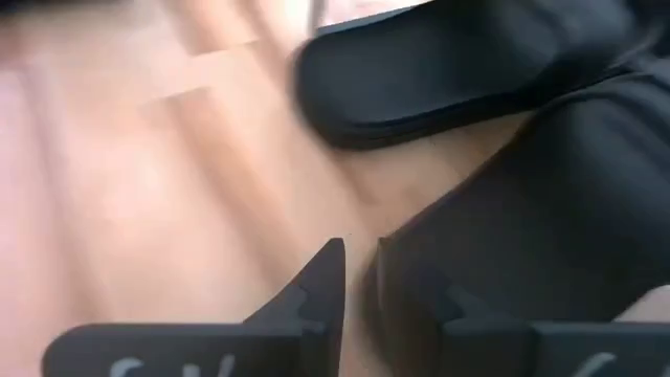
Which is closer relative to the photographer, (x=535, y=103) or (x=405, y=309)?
(x=405, y=309)

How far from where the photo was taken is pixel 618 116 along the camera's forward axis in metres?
0.181

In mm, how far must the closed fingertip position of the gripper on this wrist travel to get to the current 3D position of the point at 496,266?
85

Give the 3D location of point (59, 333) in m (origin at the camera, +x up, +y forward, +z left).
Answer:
(-0.063, 0.148, 0.119)

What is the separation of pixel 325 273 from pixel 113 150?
175mm

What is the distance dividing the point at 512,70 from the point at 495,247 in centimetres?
12.1

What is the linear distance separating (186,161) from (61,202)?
0.215 ft

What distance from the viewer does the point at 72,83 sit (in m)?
0.214

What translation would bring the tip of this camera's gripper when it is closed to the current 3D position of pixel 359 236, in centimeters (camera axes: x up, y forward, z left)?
(-0.7, 7.9, -0.5)

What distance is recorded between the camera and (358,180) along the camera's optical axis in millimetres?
206

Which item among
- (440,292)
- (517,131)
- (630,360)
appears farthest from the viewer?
(517,131)

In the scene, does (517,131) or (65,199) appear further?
(517,131)

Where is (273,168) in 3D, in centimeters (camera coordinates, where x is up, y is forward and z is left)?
(1.3, 20.2, 3.4)

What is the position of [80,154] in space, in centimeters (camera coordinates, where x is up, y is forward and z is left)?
(2.1, 19.1, 14.3)

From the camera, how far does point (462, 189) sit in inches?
7.26

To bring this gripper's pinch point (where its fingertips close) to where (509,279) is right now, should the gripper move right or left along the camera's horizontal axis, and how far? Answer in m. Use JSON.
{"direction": "right", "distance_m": 0.072}

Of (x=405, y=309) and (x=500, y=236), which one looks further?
(x=500, y=236)

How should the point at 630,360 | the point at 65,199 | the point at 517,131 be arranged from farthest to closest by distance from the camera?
the point at 517,131 → the point at 65,199 → the point at 630,360

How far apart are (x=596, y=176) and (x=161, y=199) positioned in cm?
22.8

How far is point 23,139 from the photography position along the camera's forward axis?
0.191m

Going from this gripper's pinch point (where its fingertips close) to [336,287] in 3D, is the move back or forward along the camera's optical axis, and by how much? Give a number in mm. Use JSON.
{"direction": "back", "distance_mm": 36}

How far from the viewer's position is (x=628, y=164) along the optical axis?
0.169 m

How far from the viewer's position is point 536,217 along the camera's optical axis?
0.558 ft

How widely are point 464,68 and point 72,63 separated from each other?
25.7 centimetres

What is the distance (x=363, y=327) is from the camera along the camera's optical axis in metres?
0.164

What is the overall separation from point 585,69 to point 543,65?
3.8 cm

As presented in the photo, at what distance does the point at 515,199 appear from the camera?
0.175 meters
